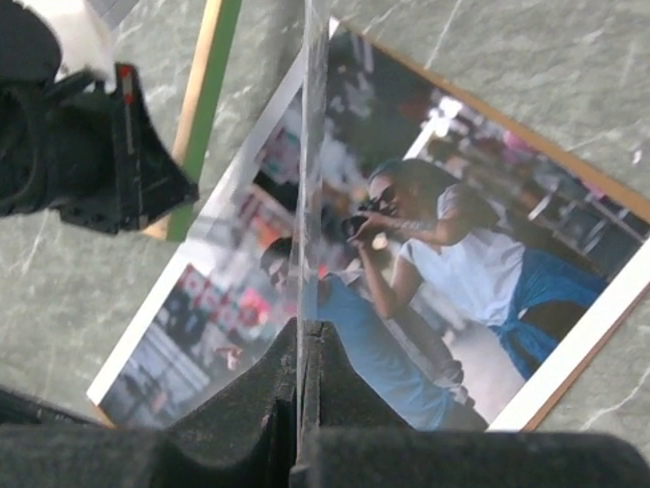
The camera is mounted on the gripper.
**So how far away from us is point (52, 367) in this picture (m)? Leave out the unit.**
0.564

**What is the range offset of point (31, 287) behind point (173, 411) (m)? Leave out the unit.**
0.092

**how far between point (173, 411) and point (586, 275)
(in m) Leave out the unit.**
0.344

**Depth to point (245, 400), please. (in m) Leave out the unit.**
0.089

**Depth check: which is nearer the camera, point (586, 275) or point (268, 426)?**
point (268, 426)

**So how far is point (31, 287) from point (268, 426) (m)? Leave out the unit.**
0.582

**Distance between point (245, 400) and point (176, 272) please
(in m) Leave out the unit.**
0.427

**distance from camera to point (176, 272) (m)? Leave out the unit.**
0.500

